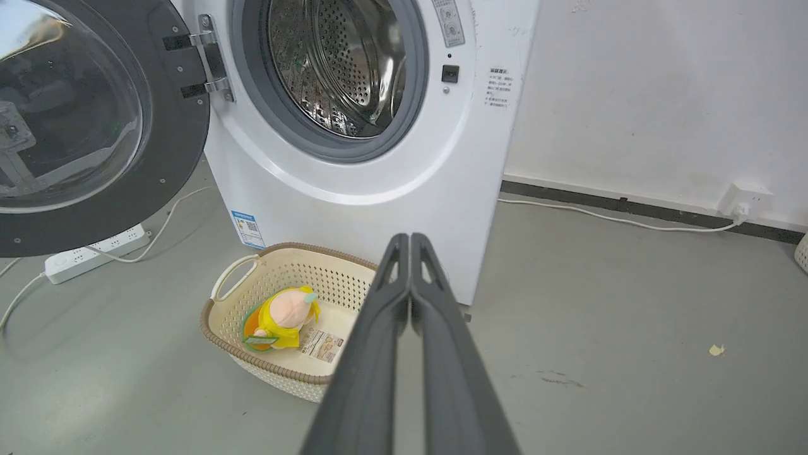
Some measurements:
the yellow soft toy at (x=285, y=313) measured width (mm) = 96
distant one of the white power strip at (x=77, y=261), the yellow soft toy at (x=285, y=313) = white power strip
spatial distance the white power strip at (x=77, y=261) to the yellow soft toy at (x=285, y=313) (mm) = 697
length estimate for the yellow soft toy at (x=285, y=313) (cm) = 14
